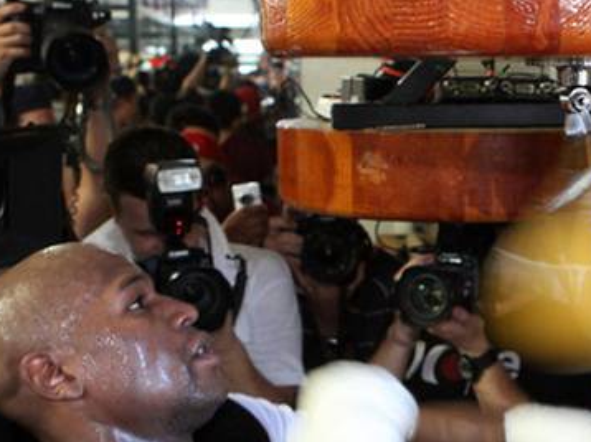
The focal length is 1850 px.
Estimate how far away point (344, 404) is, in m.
2.14
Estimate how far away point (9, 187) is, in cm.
280.3
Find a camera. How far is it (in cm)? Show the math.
Pixel: (177, 254)
Opposite edges: (160, 162), (208, 330)
Span in the image = √((208 − 160)² + (330 − 162)²) = 175 px
Real span ≈ 26.7 cm
Distance = focal length × real span / span in the image = 1850 × 26.7 / 175 = 282.3 cm
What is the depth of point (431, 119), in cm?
228.0
